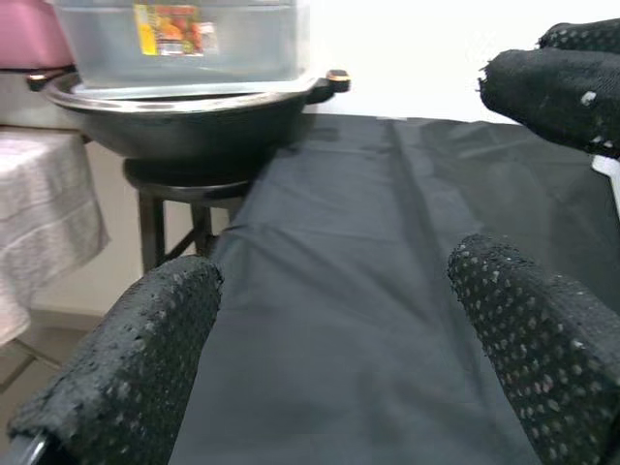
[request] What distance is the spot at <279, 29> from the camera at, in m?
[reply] Approx. 0.48 m
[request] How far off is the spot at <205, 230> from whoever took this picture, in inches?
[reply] Approx. 26 in
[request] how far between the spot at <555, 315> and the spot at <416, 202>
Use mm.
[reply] Approx. 369 mm
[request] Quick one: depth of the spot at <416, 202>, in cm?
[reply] Approx. 43 cm
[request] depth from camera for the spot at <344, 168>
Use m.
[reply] Approx. 0.51 m
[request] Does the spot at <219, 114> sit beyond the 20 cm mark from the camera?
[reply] Yes
